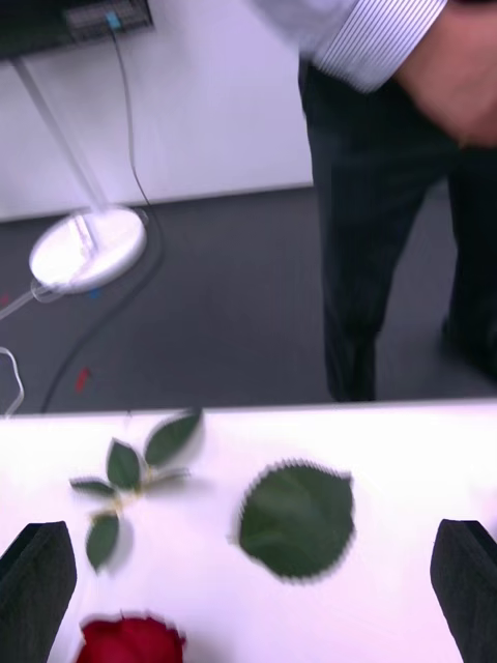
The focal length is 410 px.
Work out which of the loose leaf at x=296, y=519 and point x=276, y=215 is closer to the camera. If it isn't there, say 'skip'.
Should be the loose leaf at x=296, y=519.
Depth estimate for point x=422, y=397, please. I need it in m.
1.175 m from the camera.
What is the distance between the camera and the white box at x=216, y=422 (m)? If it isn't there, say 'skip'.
skip
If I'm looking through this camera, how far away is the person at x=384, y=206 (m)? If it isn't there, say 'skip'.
Its depth is about 0.593 m.
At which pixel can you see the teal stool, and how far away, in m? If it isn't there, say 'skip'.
skip
